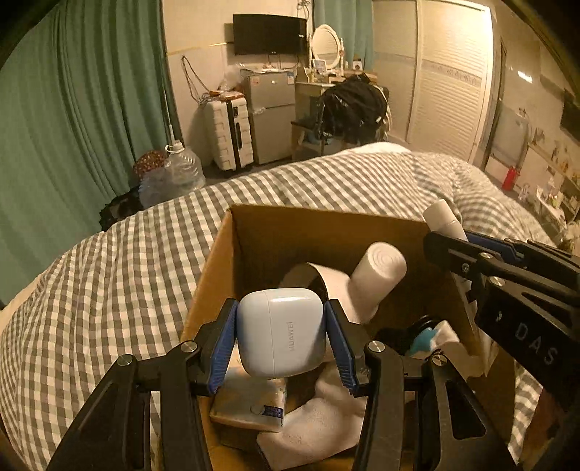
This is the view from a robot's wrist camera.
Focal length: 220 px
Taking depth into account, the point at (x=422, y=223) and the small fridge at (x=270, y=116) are 1785 millimetres apart.
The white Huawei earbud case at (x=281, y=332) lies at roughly 100 millimetres from the camera.
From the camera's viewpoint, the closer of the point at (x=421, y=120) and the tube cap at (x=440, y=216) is the tube cap at (x=440, y=216).
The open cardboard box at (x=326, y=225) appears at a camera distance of 159 millimetres.
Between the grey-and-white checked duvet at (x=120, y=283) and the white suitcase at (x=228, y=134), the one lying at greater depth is the white suitcase.
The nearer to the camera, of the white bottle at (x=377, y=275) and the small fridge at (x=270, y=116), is the white bottle.
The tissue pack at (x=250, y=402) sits 130 millimetres from the camera.
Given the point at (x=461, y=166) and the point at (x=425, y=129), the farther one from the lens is the point at (x=425, y=129).
